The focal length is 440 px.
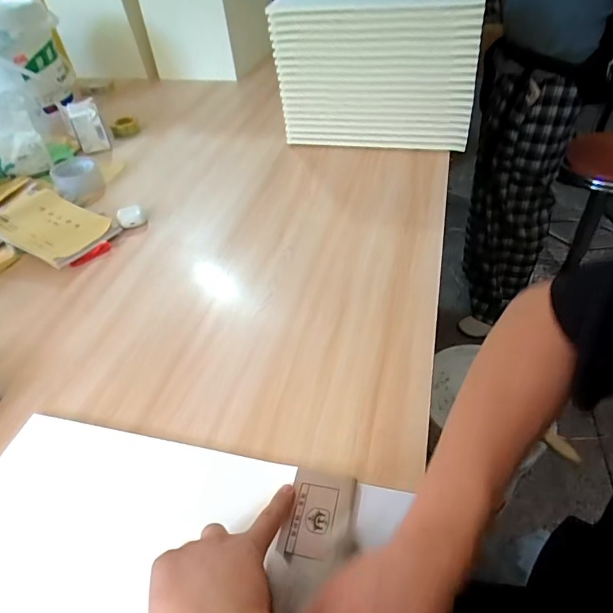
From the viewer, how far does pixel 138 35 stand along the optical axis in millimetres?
1339

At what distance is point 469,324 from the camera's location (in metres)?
1.486

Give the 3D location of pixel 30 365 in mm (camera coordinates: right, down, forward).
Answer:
(-354, 76, 569)

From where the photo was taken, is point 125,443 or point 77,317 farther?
point 77,317

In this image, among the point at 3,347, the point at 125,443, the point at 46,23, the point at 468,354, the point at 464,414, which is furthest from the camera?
the point at 46,23

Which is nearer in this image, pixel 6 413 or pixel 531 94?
pixel 6 413

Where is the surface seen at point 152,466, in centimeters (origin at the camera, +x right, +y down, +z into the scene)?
(-16.2, 16.8, 46.5)

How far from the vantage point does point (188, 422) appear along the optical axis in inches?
19.29

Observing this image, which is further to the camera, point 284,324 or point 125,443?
point 284,324

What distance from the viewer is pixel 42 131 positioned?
1.050 metres

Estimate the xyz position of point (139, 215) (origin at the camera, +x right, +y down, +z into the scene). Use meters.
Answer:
(-0.298, -0.162, 0.789)

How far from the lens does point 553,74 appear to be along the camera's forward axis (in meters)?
1.150

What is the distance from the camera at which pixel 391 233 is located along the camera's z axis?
2.634 feet

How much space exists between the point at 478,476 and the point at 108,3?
1.524m

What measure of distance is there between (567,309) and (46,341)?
0.613 m

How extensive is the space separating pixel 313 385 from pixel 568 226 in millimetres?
1444

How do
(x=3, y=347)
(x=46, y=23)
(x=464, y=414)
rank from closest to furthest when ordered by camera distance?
1. (x=464, y=414)
2. (x=3, y=347)
3. (x=46, y=23)

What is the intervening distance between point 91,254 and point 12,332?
0.545 ft

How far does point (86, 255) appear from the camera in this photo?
0.714 metres

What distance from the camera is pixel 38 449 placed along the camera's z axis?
486 millimetres

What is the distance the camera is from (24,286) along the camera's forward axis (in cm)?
68.3

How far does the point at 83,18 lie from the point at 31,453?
1380 mm

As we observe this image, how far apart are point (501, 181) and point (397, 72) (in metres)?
0.642
